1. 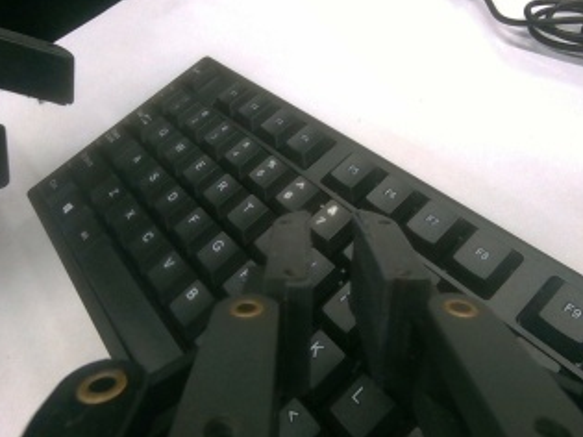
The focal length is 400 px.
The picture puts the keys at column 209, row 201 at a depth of 16.9 centimeters.
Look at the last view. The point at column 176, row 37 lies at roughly 30.1 centimeters from the camera.
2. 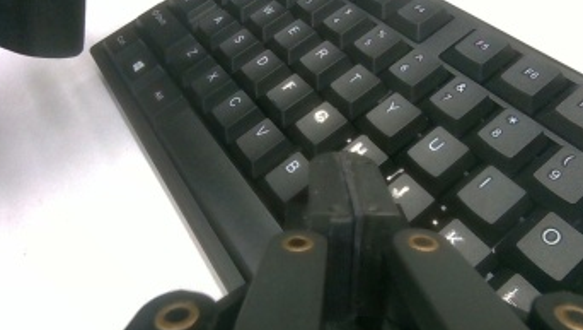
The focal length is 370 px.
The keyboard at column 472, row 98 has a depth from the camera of 11.4 centimeters.
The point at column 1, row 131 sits 18.8 centimeters from the camera.
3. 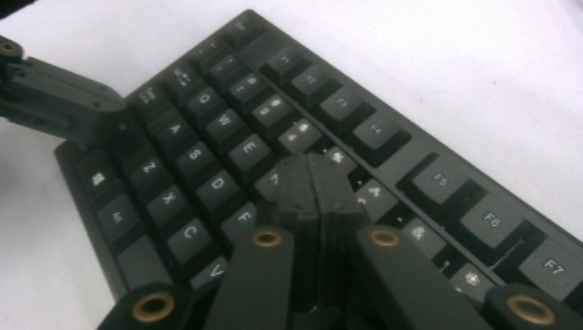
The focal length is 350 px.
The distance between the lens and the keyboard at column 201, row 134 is 15.1 centimeters.
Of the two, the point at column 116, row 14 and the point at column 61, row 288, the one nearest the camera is the point at column 61, row 288.
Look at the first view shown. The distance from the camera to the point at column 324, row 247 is 14.4 centimeters.
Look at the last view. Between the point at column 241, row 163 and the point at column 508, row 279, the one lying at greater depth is the point at column 241, row 163.
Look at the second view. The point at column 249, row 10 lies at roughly 16.4 centimeters from the camera.
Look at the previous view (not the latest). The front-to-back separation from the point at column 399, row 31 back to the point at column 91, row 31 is 7.4 centimeters.
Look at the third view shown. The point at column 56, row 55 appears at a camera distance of 23.1 centimeters.
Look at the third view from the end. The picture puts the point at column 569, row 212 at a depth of 15.1 centimeters.
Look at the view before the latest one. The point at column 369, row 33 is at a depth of 13.8 centimeters.
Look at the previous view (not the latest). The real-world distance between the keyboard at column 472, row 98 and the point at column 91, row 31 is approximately 20.8 centimeters.
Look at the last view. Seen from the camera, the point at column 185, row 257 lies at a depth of 12.2 centimeters.
